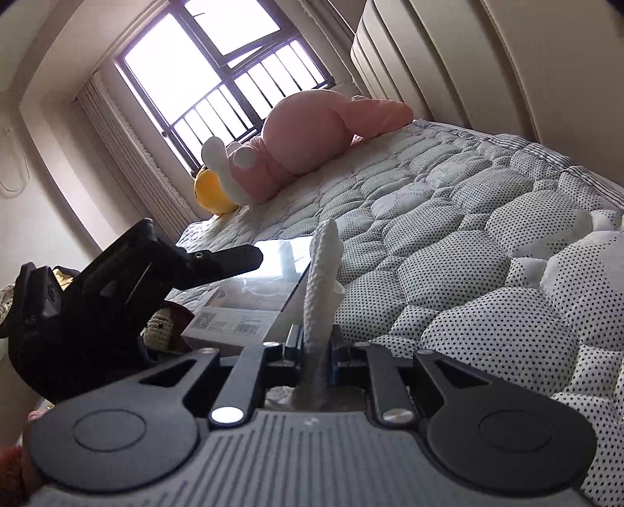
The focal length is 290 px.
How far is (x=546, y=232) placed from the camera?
133 millimetres

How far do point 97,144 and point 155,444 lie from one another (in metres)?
2.876

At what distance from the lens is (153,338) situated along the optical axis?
25.7cm

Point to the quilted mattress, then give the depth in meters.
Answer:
(468, 241), 0.175 meters

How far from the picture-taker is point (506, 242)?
6.13 inches

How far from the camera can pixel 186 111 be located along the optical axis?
1.987 m

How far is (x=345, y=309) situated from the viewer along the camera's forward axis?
19.7 centimetres

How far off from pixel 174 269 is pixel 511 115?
0.373m

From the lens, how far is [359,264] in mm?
242

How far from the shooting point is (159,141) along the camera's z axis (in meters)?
2.046

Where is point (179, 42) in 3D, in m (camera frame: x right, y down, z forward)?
(-1.083, -1.809, 1.691)

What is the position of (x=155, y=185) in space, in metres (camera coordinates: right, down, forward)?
(-1.300, -0.638, 2.119)

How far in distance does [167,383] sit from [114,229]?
240.2cm

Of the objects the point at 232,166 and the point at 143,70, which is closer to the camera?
the point at 232,166

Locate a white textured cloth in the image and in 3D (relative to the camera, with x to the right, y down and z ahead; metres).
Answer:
[321,280], at (0.004, 0.008, 0.120)

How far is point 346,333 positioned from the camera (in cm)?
18.0

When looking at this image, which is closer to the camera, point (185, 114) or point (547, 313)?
point (547, 313)

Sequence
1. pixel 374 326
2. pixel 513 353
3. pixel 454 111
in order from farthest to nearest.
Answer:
pixel 454 111 > pixel 374 326 > pixel 513 353

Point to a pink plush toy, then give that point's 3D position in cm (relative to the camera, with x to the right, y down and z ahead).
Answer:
(312,133), at (0.2, -29.9, 62.8)

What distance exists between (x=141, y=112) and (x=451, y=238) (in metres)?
2.634
